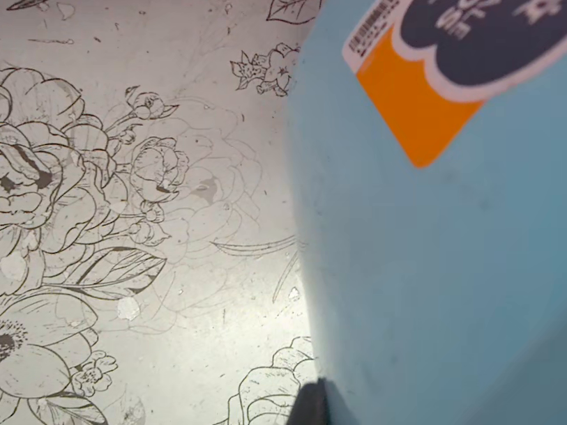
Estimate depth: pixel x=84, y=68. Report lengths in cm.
23.9 centimetres.
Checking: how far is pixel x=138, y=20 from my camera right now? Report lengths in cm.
23.6 centimetres.
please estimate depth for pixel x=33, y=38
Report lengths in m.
0.234 metres.
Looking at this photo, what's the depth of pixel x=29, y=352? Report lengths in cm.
27.4 centimetres.
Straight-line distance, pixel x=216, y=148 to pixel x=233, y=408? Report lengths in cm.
14.4 centimetres.
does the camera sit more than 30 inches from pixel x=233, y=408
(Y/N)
N.
